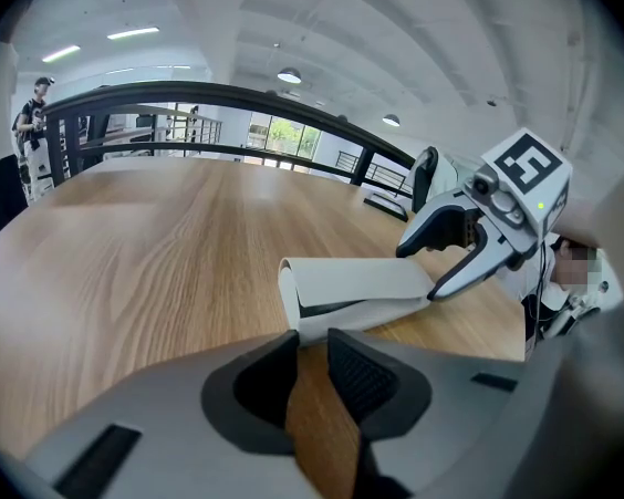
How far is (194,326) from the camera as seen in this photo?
0.311 feet

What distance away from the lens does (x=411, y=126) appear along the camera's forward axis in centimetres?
399.5

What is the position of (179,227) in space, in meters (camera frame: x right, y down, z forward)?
(-0.157, -0.026, 0.166)

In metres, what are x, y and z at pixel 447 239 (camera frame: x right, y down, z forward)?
(0.179, -0.013, 0.188)

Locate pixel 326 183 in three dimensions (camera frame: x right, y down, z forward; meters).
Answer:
(0.055, -0.241, 0.580)

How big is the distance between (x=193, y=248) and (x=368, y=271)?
17.5 centimetres

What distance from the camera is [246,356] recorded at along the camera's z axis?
0.067 meters

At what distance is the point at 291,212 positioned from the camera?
28.2 cm

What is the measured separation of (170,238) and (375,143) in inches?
36.39

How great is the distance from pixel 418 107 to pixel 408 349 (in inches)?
247.05

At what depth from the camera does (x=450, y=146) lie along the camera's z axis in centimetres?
342.8

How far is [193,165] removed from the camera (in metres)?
0.367

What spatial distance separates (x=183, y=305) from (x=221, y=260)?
0.192ft

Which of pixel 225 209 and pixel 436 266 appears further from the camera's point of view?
pixel 436 266

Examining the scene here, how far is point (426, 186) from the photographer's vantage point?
74.2 centimetres

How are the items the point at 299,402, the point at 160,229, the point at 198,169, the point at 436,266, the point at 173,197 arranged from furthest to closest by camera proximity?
the point at 198,169, the point at 436,266, the point at 173,197, the point at 160,229, the point at 299,402

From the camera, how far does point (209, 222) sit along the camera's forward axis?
0.191 meters

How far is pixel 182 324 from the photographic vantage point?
0.092 metres

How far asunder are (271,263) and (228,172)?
353mm

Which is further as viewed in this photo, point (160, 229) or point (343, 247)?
point (343, 247)

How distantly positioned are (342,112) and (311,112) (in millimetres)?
6300

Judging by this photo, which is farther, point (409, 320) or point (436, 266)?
point (436, 266)

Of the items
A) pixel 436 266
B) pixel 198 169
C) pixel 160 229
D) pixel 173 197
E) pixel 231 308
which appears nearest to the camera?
pixel 231 308
